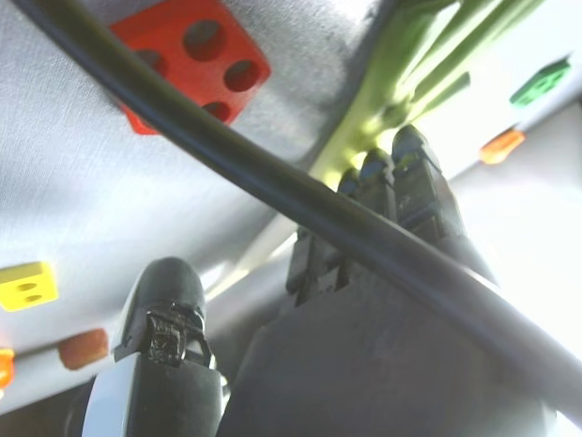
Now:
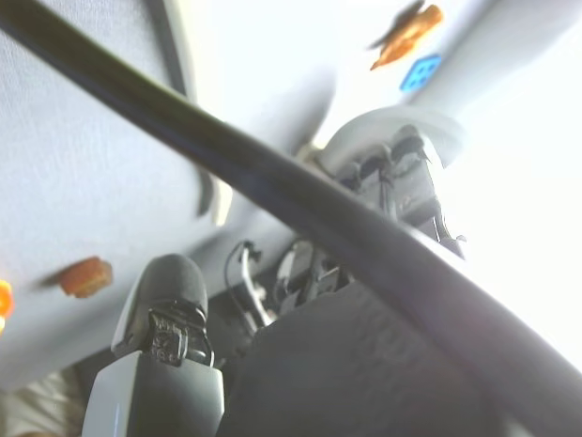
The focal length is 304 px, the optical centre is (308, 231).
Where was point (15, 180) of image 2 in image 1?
[107, 276]
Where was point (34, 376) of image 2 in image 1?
out of view
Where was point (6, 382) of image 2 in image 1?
out of view
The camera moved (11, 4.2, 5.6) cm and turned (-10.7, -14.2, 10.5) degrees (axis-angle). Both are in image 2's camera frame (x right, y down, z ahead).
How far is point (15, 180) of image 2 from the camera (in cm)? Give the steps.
Same point in image 1: (107, 276)
Lens distortion: too large to triangulate
Estimated depth ≈ 19.4 cm
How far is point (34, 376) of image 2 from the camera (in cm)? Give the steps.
Same point in image 1: out of view, so can't triangulate
Estimated depth ≈ 54.3 cm
